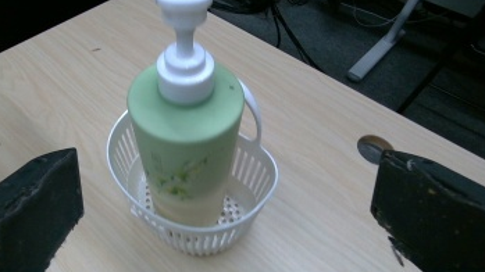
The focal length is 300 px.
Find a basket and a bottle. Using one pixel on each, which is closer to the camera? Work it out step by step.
Basket: pixel (200, 240), depth: about 26.1 cm
Bottle: pixel (184, 102), depth: about 18.5 cm
Compare the depths: 18.5 < 26.1
Answer: bottle
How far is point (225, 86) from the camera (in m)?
0.204
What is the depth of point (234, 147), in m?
0.223
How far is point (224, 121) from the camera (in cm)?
19.0
